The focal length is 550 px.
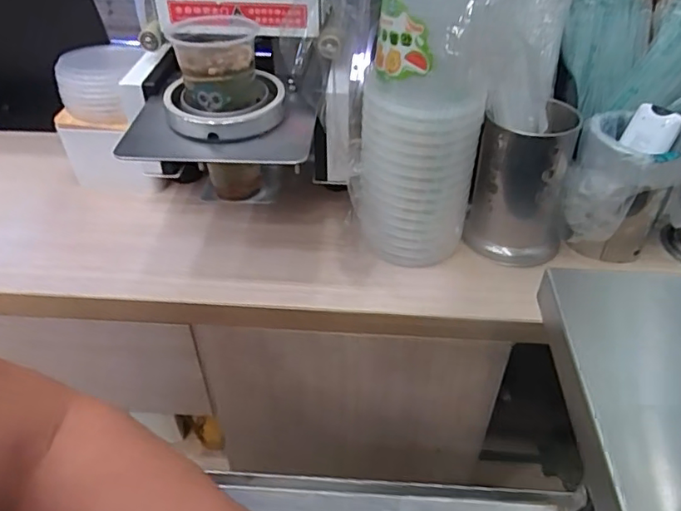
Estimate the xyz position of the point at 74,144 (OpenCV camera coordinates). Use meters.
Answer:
(-0.336, -0.141, 0.708)

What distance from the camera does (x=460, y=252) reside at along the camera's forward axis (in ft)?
2.16

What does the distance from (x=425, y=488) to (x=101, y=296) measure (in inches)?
15.35

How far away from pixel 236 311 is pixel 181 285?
6.8 cm

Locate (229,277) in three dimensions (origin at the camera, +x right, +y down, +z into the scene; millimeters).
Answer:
(-122, 25, 613)

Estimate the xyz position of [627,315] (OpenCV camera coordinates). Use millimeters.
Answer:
(169, 35, 319)

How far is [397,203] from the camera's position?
1.921 ft

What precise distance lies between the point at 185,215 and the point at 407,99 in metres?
0.33

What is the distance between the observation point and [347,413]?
0.69 meters

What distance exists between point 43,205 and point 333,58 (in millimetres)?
417

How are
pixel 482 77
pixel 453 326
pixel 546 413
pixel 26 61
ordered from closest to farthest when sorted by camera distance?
pixel 482 77, pixel 453 326, pixel 26 61, pixel 546 413

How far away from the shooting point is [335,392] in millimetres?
672

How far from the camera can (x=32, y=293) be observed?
23.37 inches

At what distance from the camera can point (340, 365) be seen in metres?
0.64

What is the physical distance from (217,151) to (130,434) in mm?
280

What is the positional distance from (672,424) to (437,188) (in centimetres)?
33.7

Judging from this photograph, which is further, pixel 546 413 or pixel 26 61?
pixel 546 413

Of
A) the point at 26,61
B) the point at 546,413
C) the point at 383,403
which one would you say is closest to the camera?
the point at 383,403

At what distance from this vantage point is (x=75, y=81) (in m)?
0.66

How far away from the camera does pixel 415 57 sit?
49.8 cm

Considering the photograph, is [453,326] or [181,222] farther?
[181,222]

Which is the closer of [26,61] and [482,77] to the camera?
[482,77]

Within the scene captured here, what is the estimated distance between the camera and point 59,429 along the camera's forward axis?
0.31 metres
